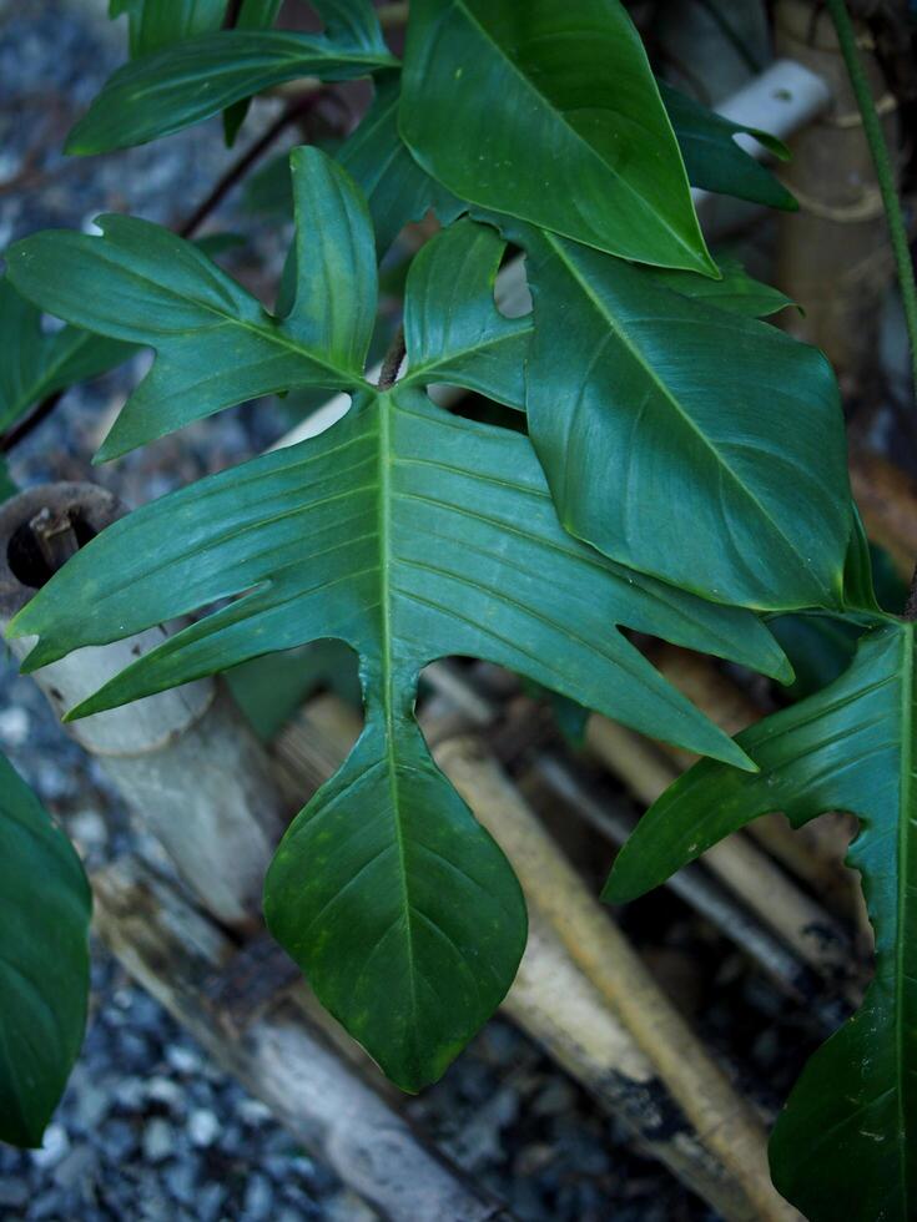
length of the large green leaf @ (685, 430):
8 in.
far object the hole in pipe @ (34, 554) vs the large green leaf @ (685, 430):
The hole in pipe.
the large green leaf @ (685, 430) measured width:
5 in.
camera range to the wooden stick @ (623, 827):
49 in.
